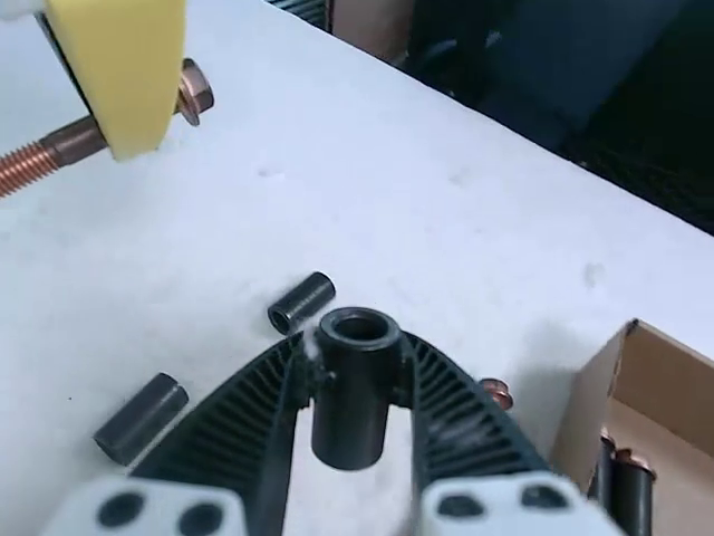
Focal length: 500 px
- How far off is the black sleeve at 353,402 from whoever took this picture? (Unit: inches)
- approximately 4.5 in
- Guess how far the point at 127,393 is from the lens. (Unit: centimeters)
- approximately 21.6 cm
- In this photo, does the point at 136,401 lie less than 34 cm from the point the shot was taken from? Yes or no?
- yes
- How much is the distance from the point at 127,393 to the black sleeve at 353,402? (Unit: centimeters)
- approximately 14.4 cm
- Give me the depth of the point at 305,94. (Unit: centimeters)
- approximately 41.0 cm
